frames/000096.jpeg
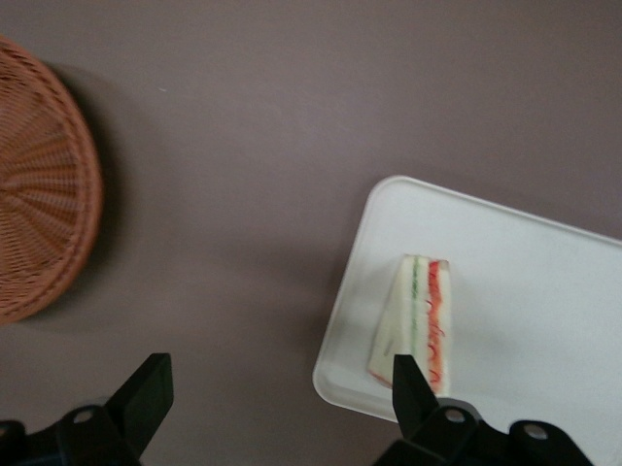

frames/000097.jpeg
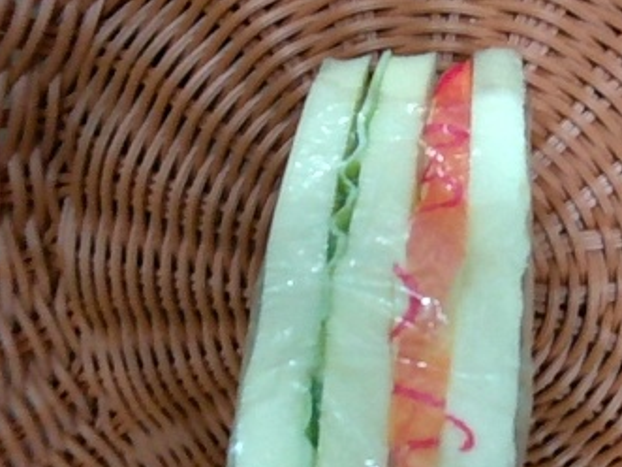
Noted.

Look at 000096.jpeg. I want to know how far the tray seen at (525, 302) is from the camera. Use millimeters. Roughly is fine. 407
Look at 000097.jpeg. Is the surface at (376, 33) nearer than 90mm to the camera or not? No
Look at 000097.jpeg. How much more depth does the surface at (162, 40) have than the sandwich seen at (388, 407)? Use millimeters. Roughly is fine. 76
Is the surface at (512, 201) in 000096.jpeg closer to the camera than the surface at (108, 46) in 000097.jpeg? No
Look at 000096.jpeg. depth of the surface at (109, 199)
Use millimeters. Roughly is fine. 411
